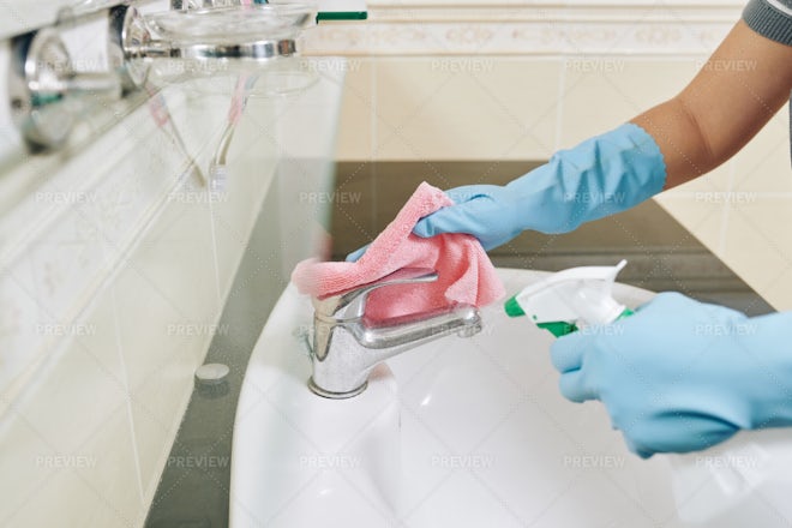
[request] What's your best estimate of how long the faucet lever handle is?
[A] 159 millimetres [B] 99 millimetres [C] 254 millimetres
[reply] B
[request] How far apart are the faucet lever handle at (360, 293) and the spray bottle nozzle at (570, 299) in real space, point to point?
[A] 281 millimetres [B] 105 millimetres [C] 64 millimetres [D] 171 millimetres
[reply] D
[request] What is the direct line distance between the pink microfiber cloth at (409, 252) and the blue rubber glove at (557, 191)?
[A] 175 millimetres [B] 254 millimetres [C] 120 millimetres
[reply] B
